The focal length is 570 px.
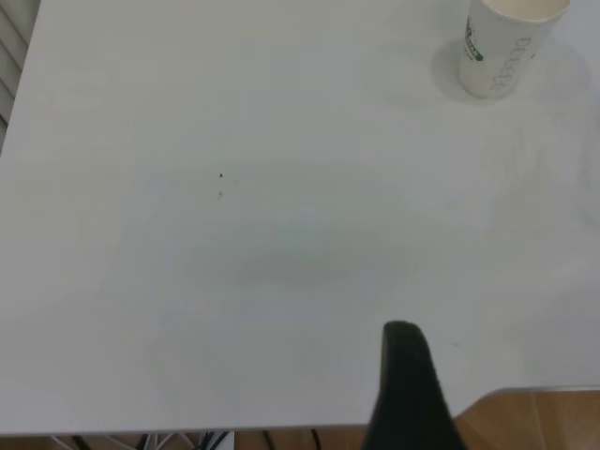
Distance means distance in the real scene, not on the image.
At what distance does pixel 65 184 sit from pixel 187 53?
0.19m

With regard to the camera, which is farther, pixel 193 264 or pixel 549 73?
pixel 549 73

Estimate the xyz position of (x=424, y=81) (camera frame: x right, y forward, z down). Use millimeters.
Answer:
(123, 602, -157)

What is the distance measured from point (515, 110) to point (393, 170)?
14.4 centimetres

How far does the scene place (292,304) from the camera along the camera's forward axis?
0.50 meters

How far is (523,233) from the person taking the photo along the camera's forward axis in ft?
1.72

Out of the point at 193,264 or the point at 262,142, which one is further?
the point at 262,142

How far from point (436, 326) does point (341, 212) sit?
13.4 cm

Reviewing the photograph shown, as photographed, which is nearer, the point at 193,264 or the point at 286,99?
the point at 193,264

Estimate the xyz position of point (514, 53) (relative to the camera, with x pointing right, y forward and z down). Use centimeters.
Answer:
(18.3, 51.1, -15.7)

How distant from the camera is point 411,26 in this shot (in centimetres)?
63.5

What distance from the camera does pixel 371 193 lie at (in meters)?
0.54

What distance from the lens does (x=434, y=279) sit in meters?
0.50

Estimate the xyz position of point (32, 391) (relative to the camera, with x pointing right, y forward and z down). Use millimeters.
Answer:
(-221, 467, 129)

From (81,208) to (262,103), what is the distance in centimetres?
20.5

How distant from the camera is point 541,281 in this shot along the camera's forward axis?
50.3 cm

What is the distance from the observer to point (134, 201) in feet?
1.78

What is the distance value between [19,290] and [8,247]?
45mm

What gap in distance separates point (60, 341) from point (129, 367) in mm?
65

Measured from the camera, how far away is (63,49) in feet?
2.05

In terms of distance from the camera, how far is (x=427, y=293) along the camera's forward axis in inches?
19.64
